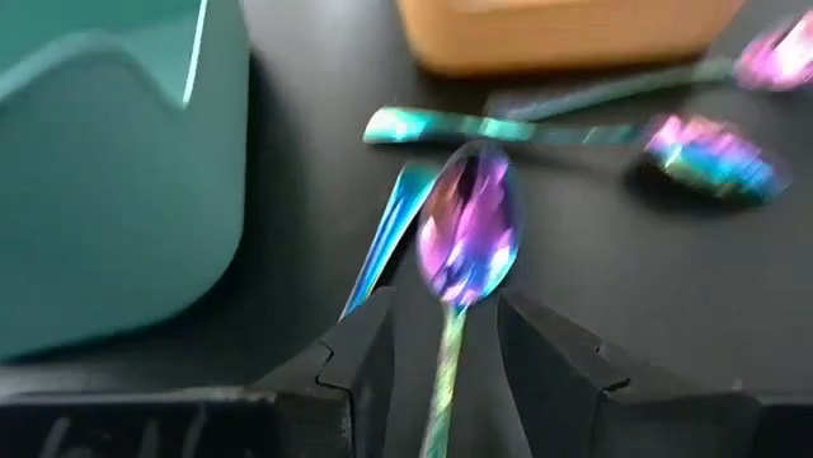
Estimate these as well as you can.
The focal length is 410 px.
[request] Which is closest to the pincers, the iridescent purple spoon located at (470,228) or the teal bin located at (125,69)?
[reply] The iridescent purple spoon
